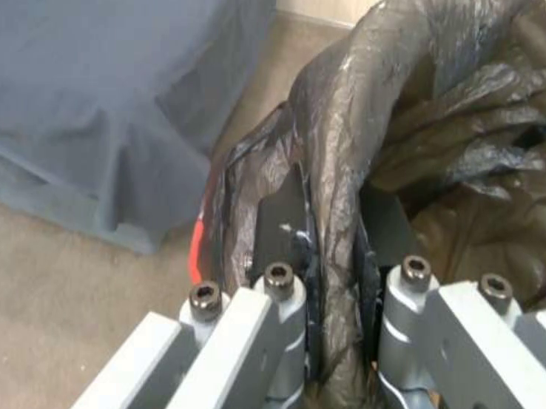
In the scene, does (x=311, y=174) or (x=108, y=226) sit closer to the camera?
(x=311, y=174)

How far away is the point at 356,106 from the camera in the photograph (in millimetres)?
115

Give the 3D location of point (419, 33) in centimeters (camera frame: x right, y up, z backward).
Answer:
(5.5, 4.8, -13.4)

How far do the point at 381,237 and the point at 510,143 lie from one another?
138 millimetres

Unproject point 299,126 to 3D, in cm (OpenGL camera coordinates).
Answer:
(1.1, 2.5, -15.4)

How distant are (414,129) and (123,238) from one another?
1.860 ft

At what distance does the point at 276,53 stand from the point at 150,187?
2.106 ft

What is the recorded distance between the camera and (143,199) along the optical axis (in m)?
0.491

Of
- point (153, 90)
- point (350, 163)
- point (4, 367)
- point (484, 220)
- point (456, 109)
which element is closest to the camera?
point (350, 163)

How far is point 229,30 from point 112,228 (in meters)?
0.311

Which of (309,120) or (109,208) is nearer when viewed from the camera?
(309,120)

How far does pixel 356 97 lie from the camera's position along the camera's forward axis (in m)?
0.117

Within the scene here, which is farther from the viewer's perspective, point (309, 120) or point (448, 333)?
point (309, 120)

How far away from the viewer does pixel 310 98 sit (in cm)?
14.4

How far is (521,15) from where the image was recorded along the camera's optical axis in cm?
16.2

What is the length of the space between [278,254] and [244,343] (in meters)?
0.033

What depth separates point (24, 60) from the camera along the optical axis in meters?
0.450

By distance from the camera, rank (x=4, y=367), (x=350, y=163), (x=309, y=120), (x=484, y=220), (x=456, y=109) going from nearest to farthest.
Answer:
(x=350, y=163)
(x=309, y=120)
(x=456, y=109)
(x=484, y=220)
(x=4, y=367)

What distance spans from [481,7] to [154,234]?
56.3cm

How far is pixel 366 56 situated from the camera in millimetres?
122

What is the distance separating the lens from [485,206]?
0.209 meters

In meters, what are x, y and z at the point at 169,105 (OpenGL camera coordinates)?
(-0.134, 0.096, -0.472)

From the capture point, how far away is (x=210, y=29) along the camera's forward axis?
554 mm
